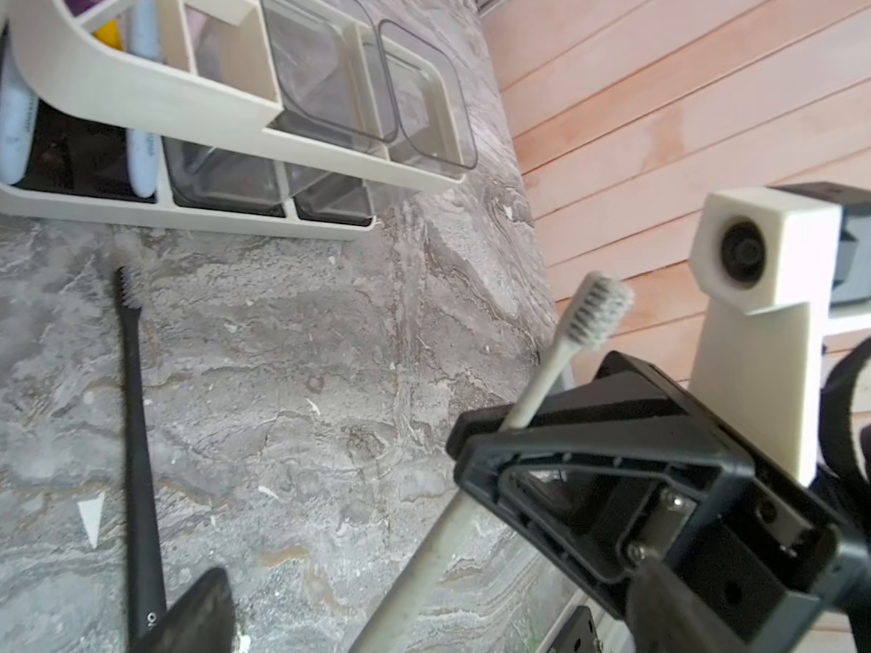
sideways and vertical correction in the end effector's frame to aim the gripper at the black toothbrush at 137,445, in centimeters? left 13.1 and down 6.8
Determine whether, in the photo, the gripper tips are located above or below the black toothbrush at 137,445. below
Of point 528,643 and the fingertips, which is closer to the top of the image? the fingertips
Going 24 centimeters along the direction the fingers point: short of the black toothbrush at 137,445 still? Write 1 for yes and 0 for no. 0
